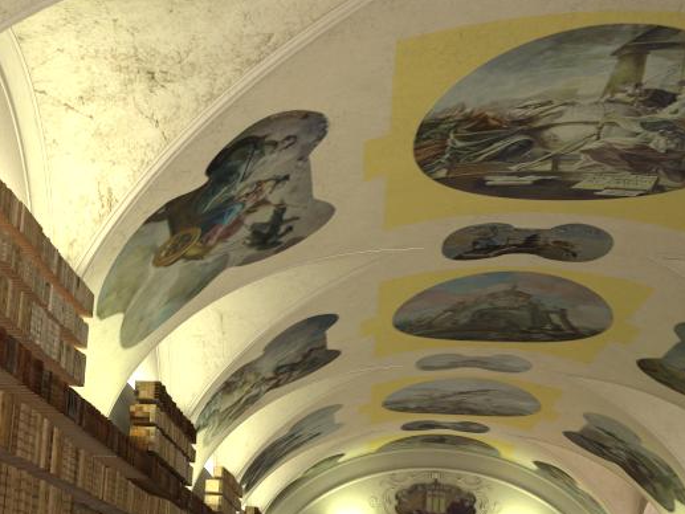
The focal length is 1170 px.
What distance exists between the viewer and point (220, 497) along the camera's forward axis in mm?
22341

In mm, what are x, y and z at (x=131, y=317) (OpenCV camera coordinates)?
(-2454, 694, 13567)

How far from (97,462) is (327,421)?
57.5 feet

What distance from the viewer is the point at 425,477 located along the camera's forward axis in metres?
36.1

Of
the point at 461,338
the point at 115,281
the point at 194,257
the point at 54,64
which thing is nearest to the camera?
the point at 54,64

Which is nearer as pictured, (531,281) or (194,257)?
(194,257)

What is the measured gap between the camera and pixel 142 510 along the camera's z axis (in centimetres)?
1397

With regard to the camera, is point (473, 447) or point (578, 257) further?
point (473, 447)

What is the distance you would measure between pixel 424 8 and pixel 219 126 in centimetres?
218

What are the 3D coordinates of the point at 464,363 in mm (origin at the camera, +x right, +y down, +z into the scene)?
(2588, 2285, 25344)

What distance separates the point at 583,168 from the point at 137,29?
6.72 metres

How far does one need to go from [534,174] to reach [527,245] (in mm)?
2819

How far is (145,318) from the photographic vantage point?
1401cm

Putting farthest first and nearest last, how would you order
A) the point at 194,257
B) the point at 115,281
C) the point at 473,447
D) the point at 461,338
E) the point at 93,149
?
the point at 473,447, the point at 461,338, the point at 194,257, the point at 115,281, the point at 93,149

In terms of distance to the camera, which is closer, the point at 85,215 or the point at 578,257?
the point at 85,215

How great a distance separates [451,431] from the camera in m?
33.5

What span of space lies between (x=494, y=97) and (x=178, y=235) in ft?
12.2

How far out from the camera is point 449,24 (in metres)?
11.3

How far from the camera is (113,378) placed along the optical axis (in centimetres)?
1410

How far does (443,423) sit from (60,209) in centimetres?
2222

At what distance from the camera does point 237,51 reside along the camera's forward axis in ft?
35.1

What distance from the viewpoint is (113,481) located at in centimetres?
1238

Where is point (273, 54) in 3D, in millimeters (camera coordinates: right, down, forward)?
(-628, -1802, 10754)
